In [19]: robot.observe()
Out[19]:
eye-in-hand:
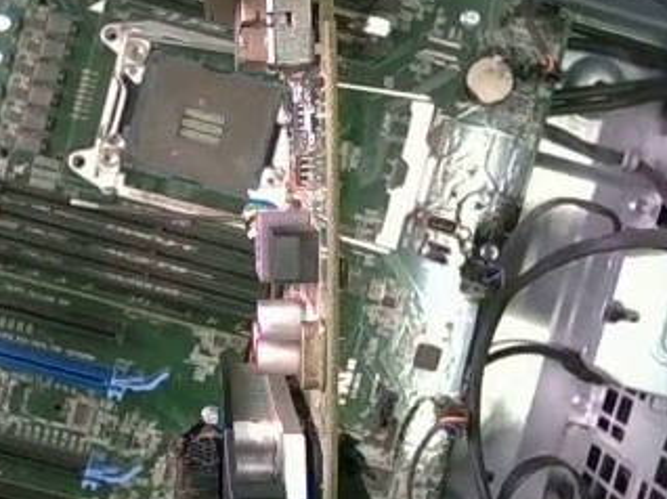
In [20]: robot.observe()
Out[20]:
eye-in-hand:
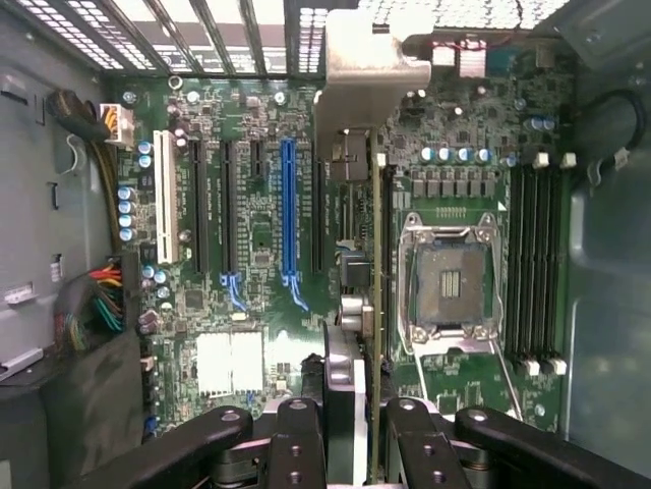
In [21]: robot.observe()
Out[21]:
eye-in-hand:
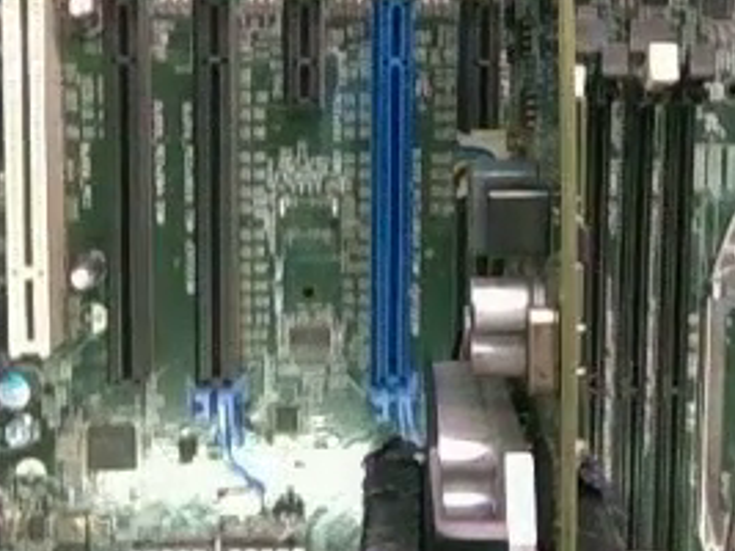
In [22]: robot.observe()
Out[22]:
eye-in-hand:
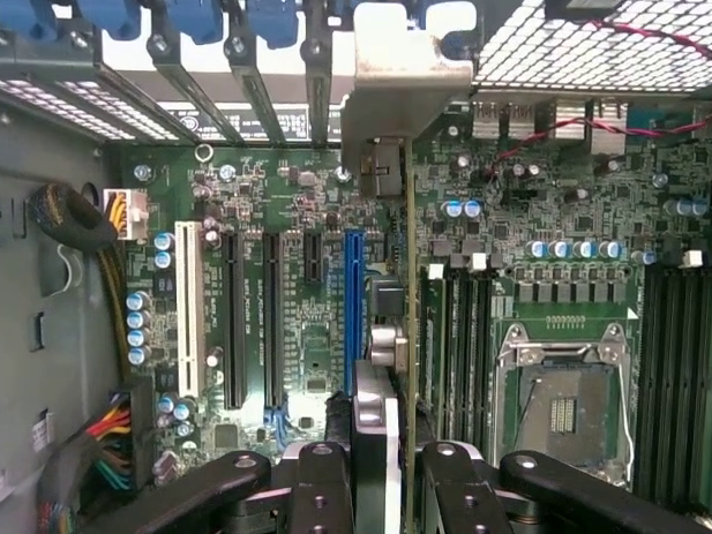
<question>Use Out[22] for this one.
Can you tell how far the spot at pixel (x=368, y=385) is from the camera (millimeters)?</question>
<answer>130 mm</answer>
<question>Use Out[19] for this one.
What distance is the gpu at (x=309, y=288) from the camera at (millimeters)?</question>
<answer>138 mm</answer>
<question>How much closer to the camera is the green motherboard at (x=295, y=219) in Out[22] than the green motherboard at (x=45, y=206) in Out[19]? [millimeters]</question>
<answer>109 mm</answer>
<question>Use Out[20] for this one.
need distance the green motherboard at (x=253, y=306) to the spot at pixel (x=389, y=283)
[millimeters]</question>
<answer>97 mm</answer>
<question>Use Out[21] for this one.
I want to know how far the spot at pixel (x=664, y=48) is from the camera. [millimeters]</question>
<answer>233 mm</answer>
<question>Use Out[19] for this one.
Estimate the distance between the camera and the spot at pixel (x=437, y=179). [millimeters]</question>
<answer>361 mm</answer>
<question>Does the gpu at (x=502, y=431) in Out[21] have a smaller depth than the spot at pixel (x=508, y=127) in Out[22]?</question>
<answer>yes</answer>
